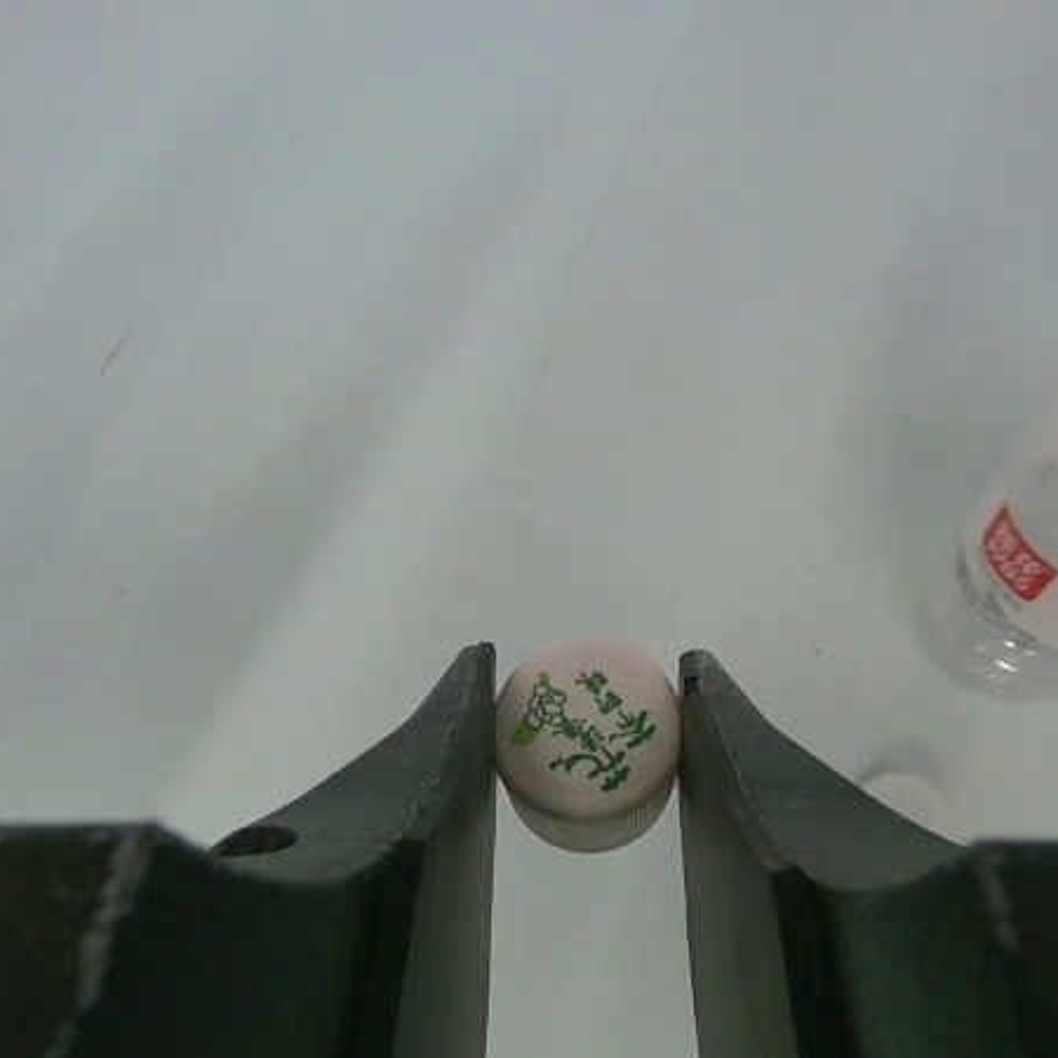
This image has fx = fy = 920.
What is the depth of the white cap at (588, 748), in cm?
13.0
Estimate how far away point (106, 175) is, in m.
0.473
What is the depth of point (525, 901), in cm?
31.7
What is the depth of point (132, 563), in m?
0.383
